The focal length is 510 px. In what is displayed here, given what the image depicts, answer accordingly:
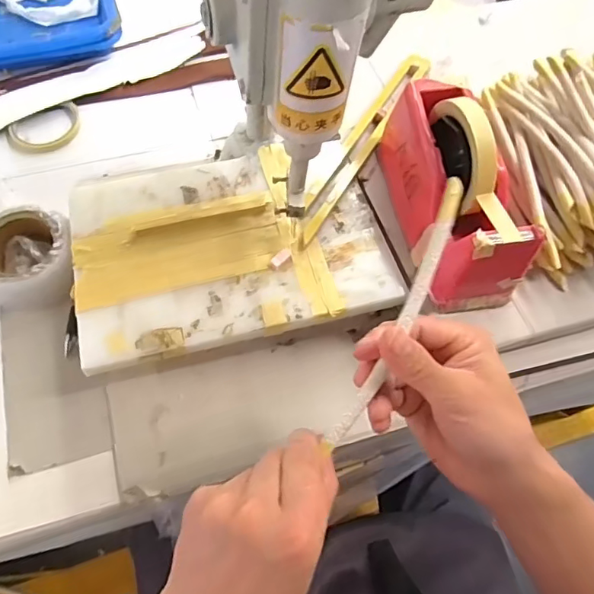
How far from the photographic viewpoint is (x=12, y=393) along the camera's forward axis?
45.9cm

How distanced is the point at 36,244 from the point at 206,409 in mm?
245

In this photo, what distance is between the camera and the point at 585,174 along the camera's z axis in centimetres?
45.9

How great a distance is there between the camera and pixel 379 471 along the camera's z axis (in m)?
0.658

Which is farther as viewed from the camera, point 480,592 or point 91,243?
point 480,592

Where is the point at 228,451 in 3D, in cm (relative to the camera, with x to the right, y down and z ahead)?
(-6.4, 13.9, 46.8)

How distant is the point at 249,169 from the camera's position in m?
0.527

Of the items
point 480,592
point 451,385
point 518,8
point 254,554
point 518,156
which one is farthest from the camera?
point 518,8

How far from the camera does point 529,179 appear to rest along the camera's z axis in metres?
0.479

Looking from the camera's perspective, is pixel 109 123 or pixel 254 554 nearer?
pixel 254 554

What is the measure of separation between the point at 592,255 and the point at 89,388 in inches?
19.10

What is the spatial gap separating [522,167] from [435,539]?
1.457 feet

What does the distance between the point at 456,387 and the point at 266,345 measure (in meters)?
0.238

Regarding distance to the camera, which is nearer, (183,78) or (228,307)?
(228,307)

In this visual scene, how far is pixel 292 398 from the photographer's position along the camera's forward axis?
1.617 ft

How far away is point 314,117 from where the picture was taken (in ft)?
1.150

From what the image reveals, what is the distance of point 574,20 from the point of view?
2.210 feet

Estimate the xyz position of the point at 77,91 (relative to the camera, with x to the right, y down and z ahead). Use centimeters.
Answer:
(-28.3, -26.5, 61.2)

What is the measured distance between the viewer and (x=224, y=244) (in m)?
0.482

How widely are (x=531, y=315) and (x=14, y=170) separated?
0.576m

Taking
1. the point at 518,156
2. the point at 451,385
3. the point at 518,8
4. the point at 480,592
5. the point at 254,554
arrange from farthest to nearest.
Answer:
the point at 518,8, the point at 480,592, the point at 518,156, the point at 451,385, the point at 254,554

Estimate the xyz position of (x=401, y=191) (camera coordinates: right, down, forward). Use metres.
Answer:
(0.100, -0.103, 0.497)

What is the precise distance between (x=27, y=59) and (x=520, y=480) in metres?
0.716
